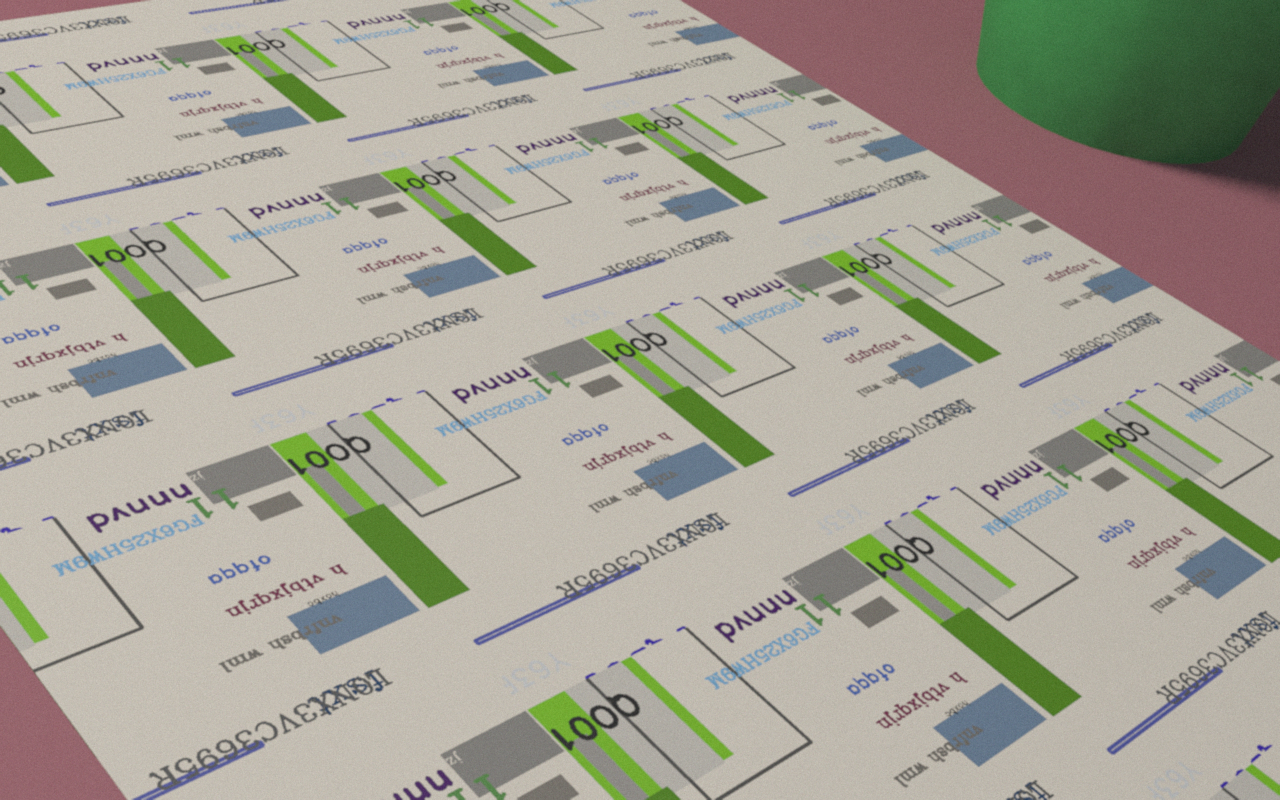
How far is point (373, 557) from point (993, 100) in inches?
8.29

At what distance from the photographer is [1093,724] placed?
20.3cm

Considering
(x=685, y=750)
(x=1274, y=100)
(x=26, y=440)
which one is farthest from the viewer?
(x=1274, y=100)

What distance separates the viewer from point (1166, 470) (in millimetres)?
252

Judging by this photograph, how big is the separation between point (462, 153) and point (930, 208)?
90mm

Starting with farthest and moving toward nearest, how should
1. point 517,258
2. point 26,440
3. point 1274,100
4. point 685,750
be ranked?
point 1274,100 → point 517,258 → point 26,440 → point 685,750

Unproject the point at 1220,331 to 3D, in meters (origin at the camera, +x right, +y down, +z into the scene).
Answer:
(0.105, -0.012, 0.291)

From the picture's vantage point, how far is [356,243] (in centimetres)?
26.2

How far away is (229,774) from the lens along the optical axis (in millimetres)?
172

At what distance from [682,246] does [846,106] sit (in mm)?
79

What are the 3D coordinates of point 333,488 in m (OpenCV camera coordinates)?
(-0.040, 0.012, 0.212)

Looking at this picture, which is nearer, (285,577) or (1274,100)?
(285,577)

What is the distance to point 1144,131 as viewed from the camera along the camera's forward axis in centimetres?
34.2

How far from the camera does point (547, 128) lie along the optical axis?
1.007 feet

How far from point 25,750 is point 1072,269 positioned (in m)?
0.20

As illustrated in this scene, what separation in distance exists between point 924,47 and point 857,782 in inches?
9.11

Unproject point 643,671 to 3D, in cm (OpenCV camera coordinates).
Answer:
(0.0, 3.3, 19.6)

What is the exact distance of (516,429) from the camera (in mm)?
230

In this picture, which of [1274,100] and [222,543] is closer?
[222,543]

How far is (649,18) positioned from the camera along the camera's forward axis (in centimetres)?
36.0

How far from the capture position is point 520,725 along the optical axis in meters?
0.18

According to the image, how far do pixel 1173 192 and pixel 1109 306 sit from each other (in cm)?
5.9

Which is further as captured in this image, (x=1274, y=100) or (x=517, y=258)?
(x=1274, y=100)
